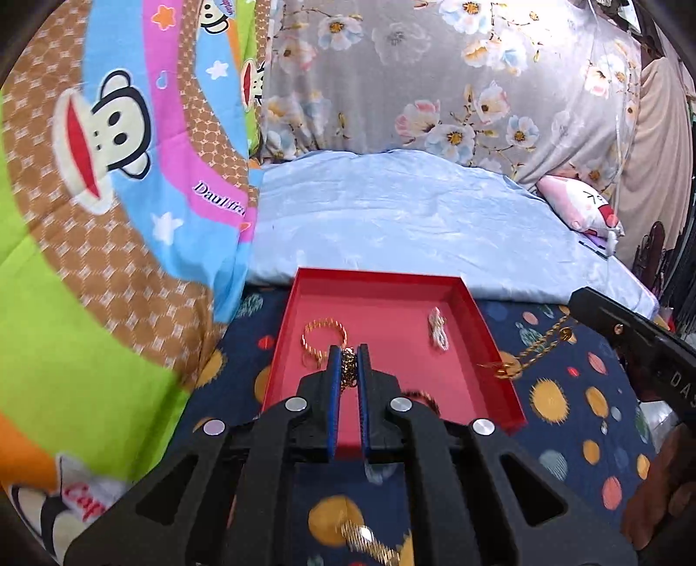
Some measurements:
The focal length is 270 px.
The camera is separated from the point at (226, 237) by 37.8 centimetres.
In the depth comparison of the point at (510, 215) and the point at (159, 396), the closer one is the point at (159, 396).
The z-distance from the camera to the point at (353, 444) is 18.2 centimetres.
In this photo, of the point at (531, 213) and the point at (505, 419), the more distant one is the point at (531, 213).
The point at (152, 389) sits 19.0 centimetres from the camera.
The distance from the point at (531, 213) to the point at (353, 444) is 99.4 centimetres.
